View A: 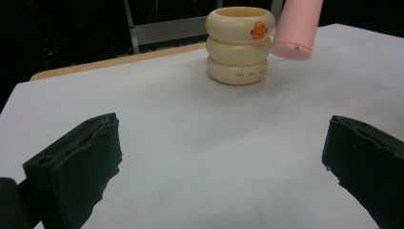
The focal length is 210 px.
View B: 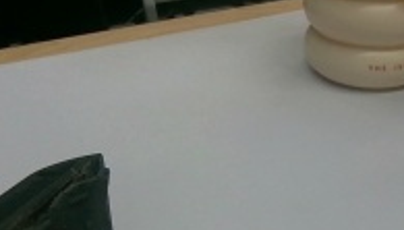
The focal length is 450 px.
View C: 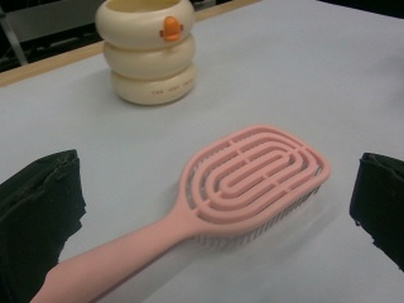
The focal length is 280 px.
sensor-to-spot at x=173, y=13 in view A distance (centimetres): 174.0
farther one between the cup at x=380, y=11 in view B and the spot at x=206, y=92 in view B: spot at x=206, y=92 in view B
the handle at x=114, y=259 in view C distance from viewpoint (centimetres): 15.7
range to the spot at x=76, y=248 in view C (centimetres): 18.9
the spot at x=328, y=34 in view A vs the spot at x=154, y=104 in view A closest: spot at x=154, y=104 in view A
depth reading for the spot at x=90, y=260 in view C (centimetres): 15.3
